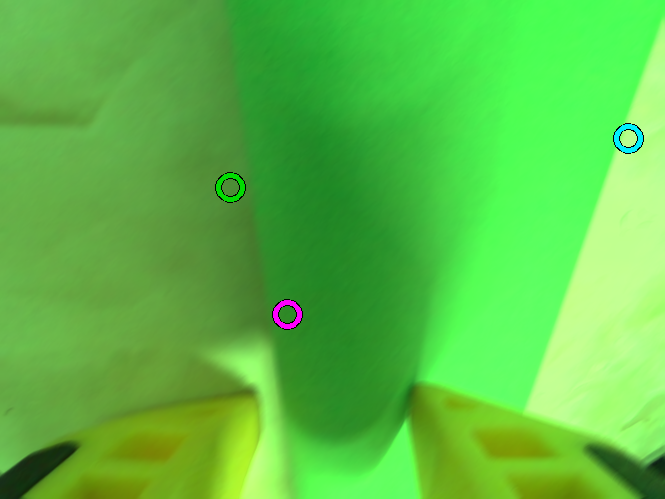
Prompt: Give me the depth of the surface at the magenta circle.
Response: About 78 millimetres.

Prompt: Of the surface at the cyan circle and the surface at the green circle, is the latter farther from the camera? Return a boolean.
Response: False

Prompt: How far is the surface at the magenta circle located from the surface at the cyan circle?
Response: Roughly 89 millimetres in a straight line.

